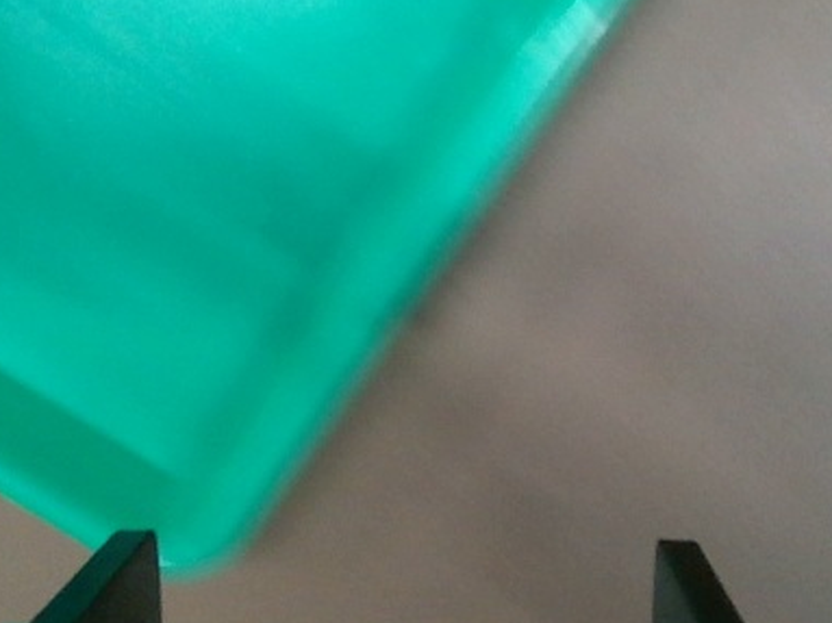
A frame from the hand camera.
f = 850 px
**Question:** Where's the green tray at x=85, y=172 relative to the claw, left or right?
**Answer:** left

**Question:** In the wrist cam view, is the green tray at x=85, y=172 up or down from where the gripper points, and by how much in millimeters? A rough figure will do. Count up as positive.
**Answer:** 83

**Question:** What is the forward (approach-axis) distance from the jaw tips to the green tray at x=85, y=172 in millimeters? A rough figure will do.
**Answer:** 92

